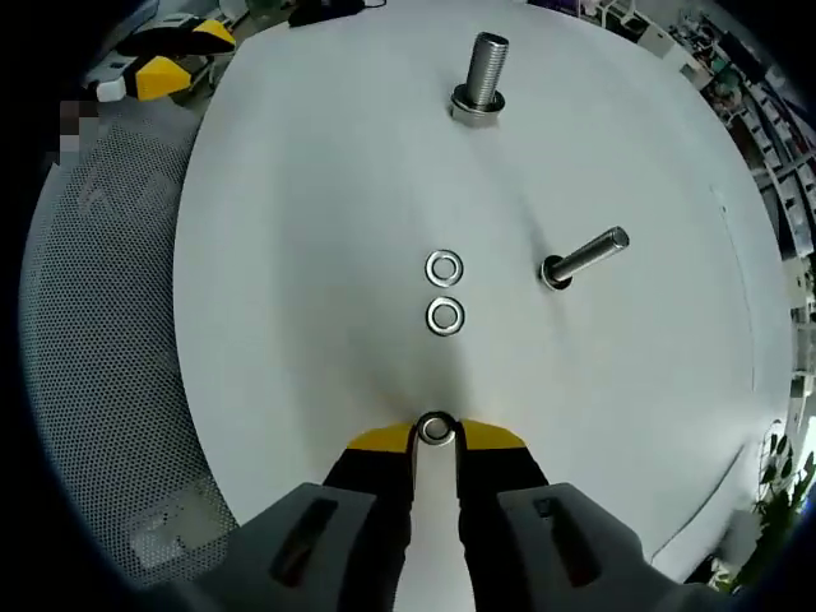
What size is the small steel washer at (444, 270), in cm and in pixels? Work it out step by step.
Real size ≈ 2.0 cm
Opposite edges: (444, 250), (444, 287)
Apparent size = 287 - 250 = 37 px
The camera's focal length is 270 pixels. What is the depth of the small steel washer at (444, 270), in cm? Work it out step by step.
Distance = focal length * real size / apparent size = 270 * 2.0 / 37 = 14.6 cm
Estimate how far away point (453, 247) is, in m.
0.141
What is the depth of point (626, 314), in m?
0.140
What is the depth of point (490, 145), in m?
0.153
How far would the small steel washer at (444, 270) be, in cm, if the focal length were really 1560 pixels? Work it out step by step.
Distance = focal length * real size / apparent size = 1560 * 2.0 / 37 = 84.3 cm
